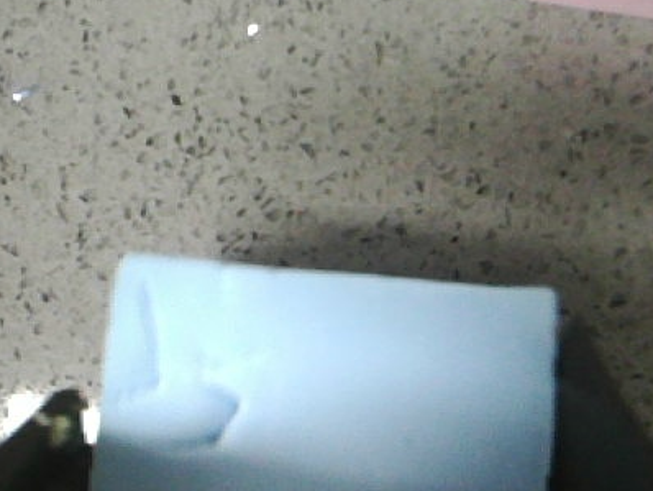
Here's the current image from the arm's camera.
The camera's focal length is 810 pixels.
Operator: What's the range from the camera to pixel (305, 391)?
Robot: 9.9cm.
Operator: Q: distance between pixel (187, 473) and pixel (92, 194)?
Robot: 9.6cm.
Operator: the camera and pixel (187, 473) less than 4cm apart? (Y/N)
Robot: N.
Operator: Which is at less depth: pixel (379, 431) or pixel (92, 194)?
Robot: Pixel (379, 431).
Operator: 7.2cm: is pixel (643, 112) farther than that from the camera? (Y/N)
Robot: Y.
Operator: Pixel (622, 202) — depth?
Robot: 16.7cm.
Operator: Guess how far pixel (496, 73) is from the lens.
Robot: 17.2cm.
